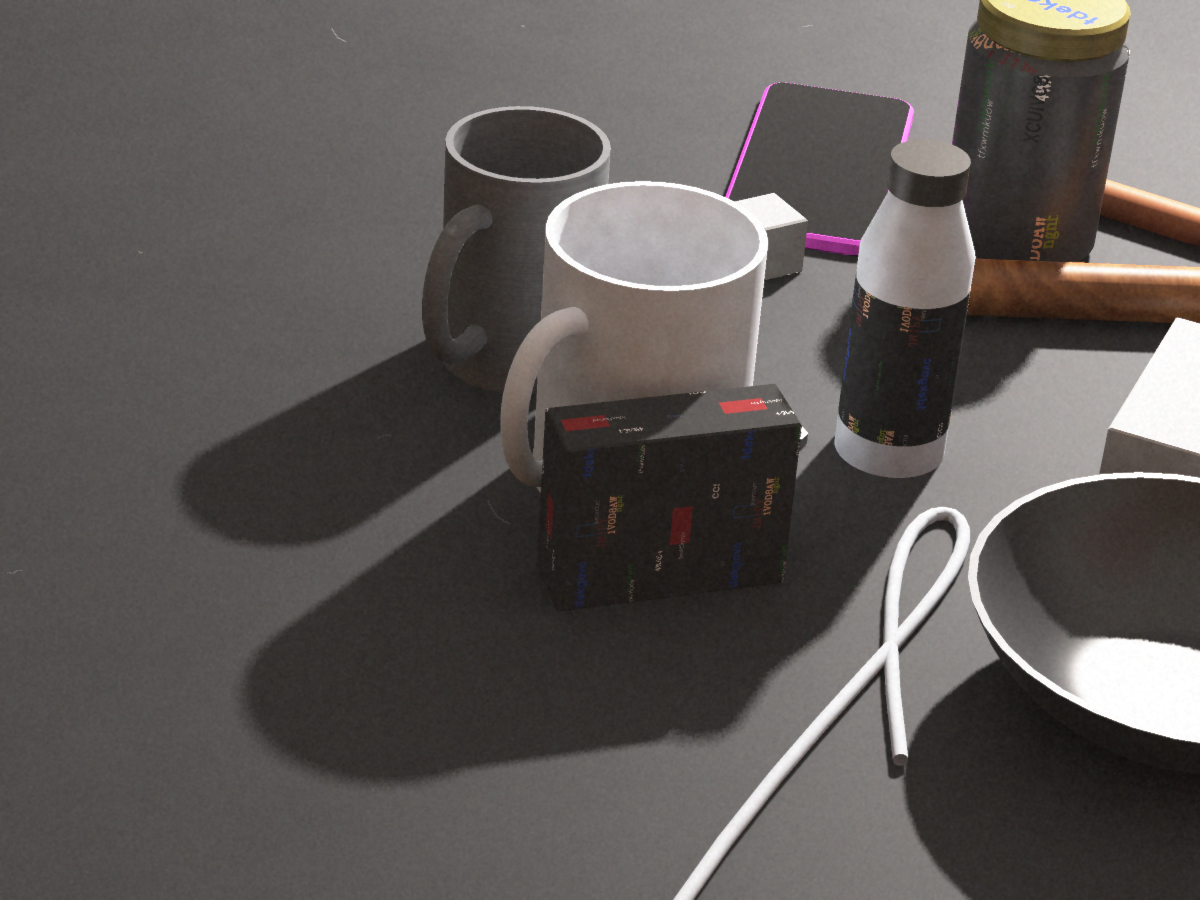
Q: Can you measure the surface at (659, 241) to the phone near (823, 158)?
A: It's about 25.3 cm.
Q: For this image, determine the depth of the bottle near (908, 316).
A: Estimated at 101.3 cm.
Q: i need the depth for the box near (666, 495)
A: Roughly 95.1 cm from the viewpoint.
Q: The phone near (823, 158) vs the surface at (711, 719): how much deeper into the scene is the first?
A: Roughly 34.0 cm farther from the camera.
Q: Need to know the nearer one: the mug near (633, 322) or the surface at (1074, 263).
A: I'd say the mug near (633, 322).
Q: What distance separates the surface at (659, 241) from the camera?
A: Maybe 103.0 cm.
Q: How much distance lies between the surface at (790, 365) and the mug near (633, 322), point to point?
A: roughly 17.5 cm
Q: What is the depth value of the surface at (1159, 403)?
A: Somewhere near 106.8 cm.
